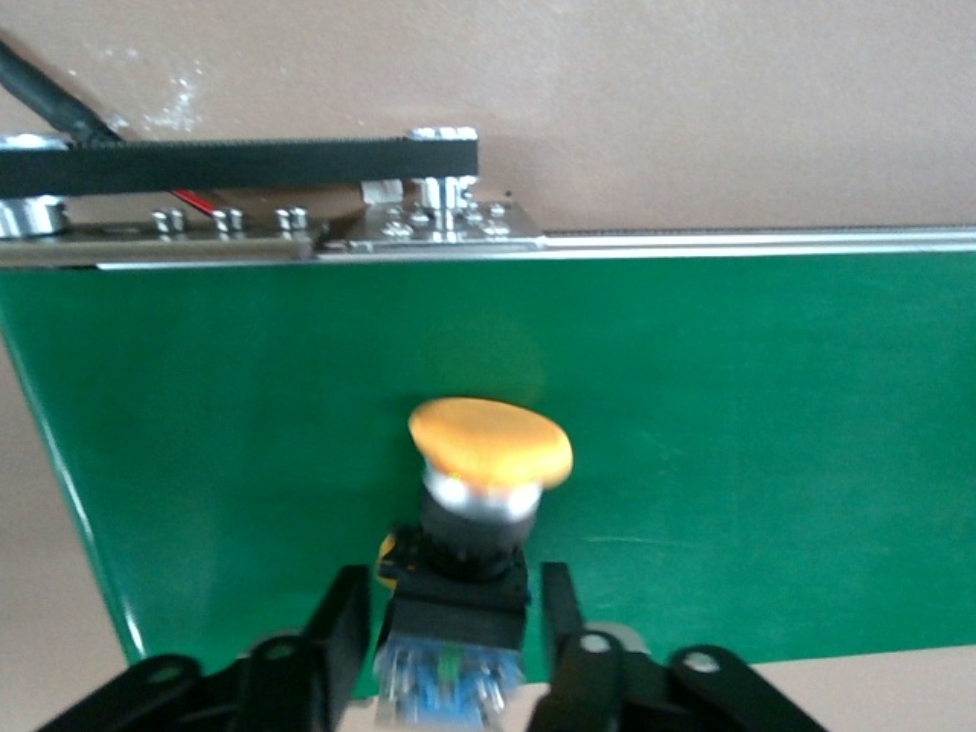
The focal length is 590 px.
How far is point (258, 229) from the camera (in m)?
0.14
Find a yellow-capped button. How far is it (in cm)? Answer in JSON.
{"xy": [496, 446], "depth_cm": 13.8}
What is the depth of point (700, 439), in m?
0.17
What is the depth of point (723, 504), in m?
0.18
